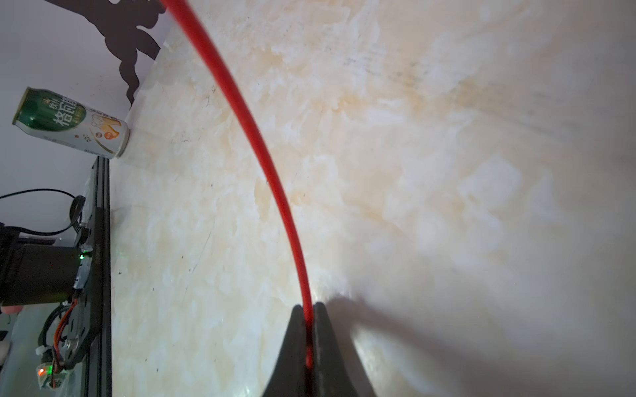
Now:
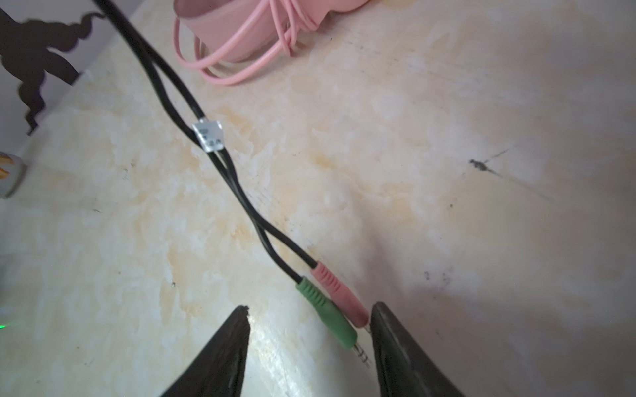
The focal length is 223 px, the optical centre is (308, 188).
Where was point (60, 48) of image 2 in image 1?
[145, 25]
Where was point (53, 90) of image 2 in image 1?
[143, 66]
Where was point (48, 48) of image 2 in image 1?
[137, 26]
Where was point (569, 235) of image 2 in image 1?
out of view
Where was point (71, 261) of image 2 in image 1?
[169, 188]
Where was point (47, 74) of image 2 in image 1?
[138, 53]
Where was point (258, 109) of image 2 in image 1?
out of view
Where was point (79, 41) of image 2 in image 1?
[159, 15]
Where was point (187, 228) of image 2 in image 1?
[277, 123]
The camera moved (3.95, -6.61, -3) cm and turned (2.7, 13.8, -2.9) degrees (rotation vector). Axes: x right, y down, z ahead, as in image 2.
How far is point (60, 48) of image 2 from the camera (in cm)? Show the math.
In image 1: (145, 25)
Lens distortion: small, but non-square pixels can throw off triangulation
Estimated depth: about 39.2 cm
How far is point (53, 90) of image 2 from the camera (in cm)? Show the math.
In image 1: (143, 66)
Lens distortion: small, but non-square pixels can throw off triangulation
Estimated depth: about 41.3 cm
